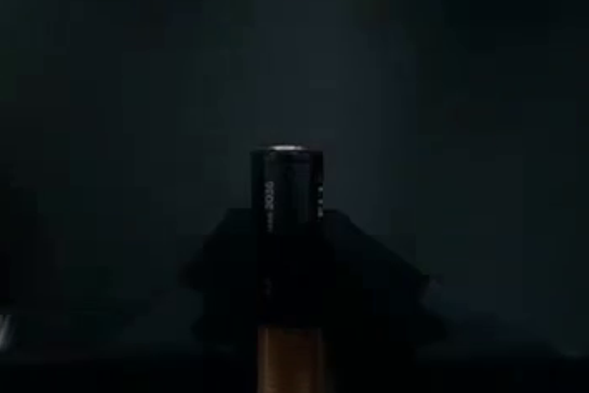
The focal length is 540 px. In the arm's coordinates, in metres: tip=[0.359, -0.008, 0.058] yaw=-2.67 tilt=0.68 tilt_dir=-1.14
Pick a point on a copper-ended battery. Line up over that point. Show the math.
Copper-ended battery: at (283, 192)
Spot straight below the gripper: (283, 234)
Error right in the image ≈ -0.001 m
Error up in the image ≈ 0.006 m
Image right, in the arm's axes = (cos(yaw), sin(yaw)) = (cos(-2.67), sin(-2.67)) = (-0.891, -0.454)
Image up, in the arm's axes = (-sin(yaw), cos(yaw)) = (0.454, -0.891)
Move = error right × image right + error up × image up = -0.001 × (-0.891, -0.454) + 0.006 × (0.454, -0.891) = (0.004, -0.005) m
Goal = tip + move = (0.359, -0.008) + (0.004, -0.005) = (0.363, -0.013) m
Distance to move = √(0.004² + (-0.005)²) = 0.006 m
Lined up before the move (within 0.02 m)? 0.006 < 0.02, so yes
